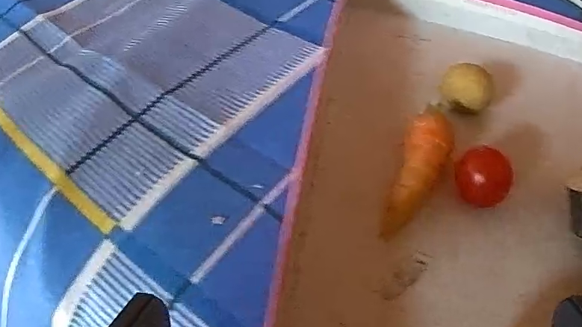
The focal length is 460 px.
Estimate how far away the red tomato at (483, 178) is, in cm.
18.5
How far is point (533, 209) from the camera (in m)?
0.199
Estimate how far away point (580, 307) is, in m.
0.096
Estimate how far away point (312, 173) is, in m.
0.186
